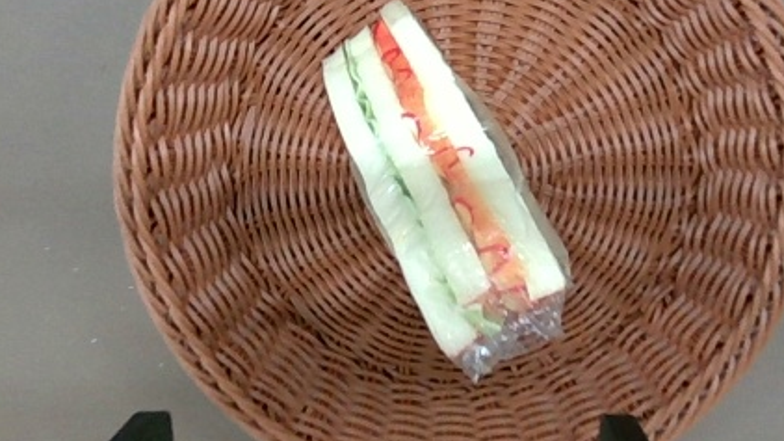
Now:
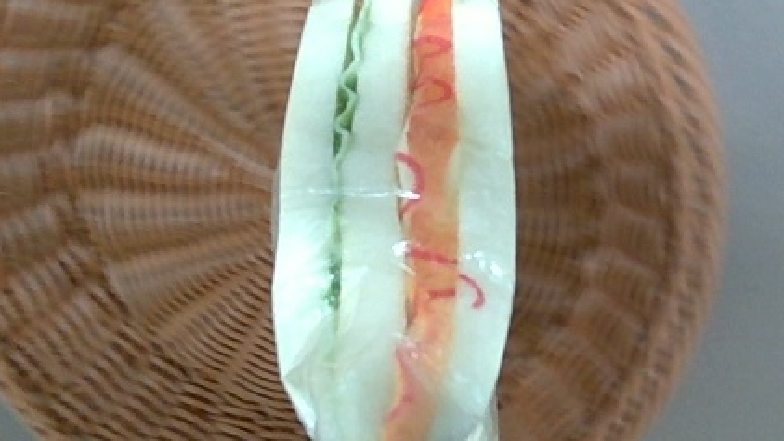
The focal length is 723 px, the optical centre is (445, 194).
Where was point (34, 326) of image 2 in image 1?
[260, 368]
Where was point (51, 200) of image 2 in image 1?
[235, 258]
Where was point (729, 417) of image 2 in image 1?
out of view
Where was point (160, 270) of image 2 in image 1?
[341, 289]
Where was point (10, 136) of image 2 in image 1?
[193, 211]
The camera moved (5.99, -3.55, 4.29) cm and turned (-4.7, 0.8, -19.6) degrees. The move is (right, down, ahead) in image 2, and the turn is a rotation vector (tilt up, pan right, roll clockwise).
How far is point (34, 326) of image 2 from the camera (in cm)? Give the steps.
Same point in image 1: (260, 368)
Lens distortion: small
Corrected for the turn = (260, 368) rotated by (4.7, -0.8, 19.6) degrees = (214, 235)
Disparity in x = 214 - 34 = 180 px
Pixels from centre = 214 - 445 = -231 px
Depth = (focal length * move right - pixels from centre * move ahead) / disparity = (723 * 5.99 - (-231) * 4.29) / 180 = (4330.77 - (-990.99)) / 180 = 5321.76 / 180 = 29.6 cm
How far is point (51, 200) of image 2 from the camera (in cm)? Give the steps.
Same point in image 1: (235, 258)
Lens distortion: small
Corrected for the turn = (235, 258) rotated by (4.7, -0.8, 19.6) degrees = (225, 124)
Disparity in x = 225 - 51 = 174 px
Pixels from centre = 225 - 445 = -220 px
Depth = (focal length * move right - pixels from centre * move ahead) / disparity = (723 * 5.99 - (-220) * 4.29) / 174 = (4330.77 - (-943.8)) / 174 = 5274.57 / 174 = 30.3 cm
